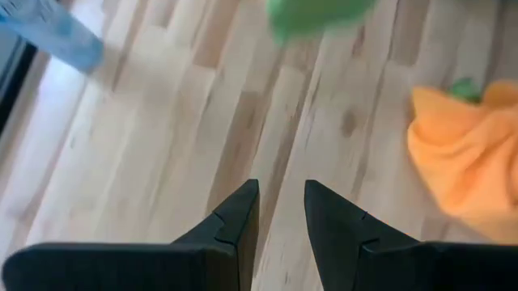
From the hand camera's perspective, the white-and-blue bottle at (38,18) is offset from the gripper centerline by 3.6 inches up.
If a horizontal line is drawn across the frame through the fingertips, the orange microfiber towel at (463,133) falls above it.
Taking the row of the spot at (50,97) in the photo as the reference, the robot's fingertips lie below it.
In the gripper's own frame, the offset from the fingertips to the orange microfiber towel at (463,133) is 8.2 inches to the right, 1.0 inches down and 6.8 inches forward.
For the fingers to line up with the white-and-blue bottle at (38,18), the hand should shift 10.0 inches to the left.
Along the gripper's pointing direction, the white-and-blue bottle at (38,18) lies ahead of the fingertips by 8.5 inches.
